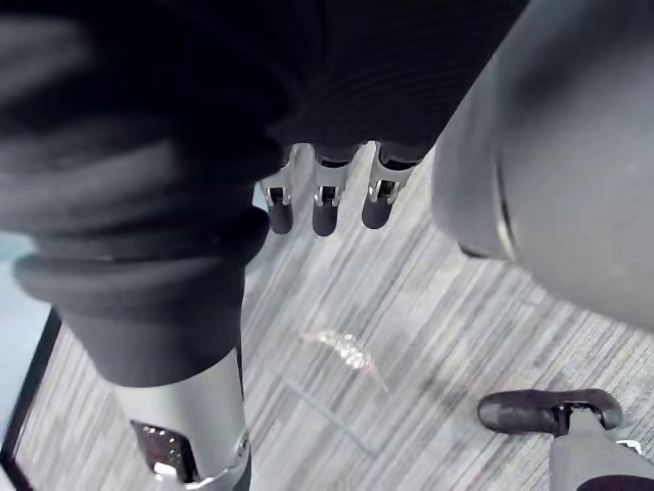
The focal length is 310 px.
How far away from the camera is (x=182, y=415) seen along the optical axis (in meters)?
0.061

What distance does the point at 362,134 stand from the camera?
80 mm

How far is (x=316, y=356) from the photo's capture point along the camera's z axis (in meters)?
0.648

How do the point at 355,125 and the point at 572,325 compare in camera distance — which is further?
the point at 572,325

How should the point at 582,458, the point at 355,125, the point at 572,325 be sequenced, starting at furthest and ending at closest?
the point at 572,325 → the point at 582,458 → the point at 355,125

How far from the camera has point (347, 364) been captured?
2.039ft

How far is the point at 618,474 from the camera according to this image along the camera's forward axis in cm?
28.3

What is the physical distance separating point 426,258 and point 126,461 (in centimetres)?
97.1

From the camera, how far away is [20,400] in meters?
1.011

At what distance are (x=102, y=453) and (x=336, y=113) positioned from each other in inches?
47.44

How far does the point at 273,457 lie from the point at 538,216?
2.433ft

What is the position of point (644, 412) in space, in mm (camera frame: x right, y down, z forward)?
(478, 229, 439)

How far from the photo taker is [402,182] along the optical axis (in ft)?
0.488

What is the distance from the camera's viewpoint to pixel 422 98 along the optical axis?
0.069m

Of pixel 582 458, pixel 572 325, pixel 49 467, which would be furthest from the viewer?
pixel 49 467

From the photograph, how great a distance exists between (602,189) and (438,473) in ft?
2.012

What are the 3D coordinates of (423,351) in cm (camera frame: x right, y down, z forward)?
(19.2, 17.2, 56.4)

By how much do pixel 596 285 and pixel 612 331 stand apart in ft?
1.548

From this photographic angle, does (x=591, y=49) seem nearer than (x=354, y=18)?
No

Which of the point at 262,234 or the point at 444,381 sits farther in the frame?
the point at 444,381

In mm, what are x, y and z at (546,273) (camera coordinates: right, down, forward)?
(112, 8, 153)

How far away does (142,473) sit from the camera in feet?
2.719

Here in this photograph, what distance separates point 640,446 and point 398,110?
0.664 m
